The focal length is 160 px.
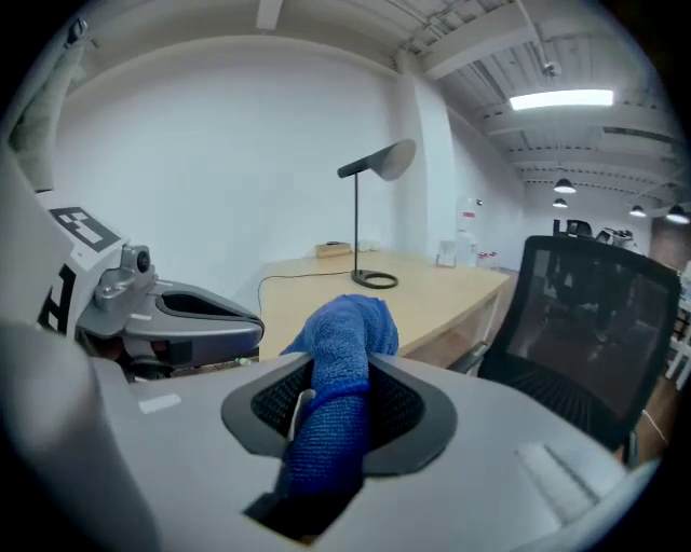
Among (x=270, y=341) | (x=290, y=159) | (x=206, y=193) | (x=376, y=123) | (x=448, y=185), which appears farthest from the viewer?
(x=448, y=185)

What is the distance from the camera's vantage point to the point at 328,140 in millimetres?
1056

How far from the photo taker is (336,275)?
0.742 meters

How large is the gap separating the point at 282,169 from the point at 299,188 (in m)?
0.179

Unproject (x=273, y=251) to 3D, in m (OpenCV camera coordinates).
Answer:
(-0.488, -0.145, 1.105)

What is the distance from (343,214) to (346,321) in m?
1.258

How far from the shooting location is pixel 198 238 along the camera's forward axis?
2.864 ft

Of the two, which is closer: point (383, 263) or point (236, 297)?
point (383, 263)

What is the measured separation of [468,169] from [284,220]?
8.924 ft

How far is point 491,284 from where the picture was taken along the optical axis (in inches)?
20.44

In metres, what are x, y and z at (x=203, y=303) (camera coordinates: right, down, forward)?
(-0.122, 0.028, 0.116)

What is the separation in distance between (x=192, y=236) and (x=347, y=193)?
1.173 meters

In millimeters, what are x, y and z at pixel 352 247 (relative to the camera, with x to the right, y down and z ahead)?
(78, -191, 1246)

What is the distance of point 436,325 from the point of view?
13.39 inches

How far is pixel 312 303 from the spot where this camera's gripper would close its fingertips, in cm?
38.6

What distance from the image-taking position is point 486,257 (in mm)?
2221

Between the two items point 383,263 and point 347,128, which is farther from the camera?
point 347,128

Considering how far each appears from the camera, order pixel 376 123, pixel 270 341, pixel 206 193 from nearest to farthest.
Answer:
pixel 270 341 < pixel 206 193 < pixel 376 123

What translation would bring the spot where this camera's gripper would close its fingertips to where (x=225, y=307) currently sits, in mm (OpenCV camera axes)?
(-97, -21, 18)

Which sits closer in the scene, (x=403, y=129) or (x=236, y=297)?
(x=236, y=297)

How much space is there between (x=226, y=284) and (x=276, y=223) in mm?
563

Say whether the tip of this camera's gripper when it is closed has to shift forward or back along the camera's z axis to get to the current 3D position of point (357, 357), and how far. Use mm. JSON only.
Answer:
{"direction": "back", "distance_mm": 26}

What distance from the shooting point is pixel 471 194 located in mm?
2003

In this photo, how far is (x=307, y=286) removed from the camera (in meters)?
0.628

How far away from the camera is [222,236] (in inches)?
37.05

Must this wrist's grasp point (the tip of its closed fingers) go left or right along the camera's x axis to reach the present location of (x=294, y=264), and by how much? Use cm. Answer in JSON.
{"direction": "left", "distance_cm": 29.2}

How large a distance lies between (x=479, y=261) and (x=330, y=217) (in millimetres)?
2444
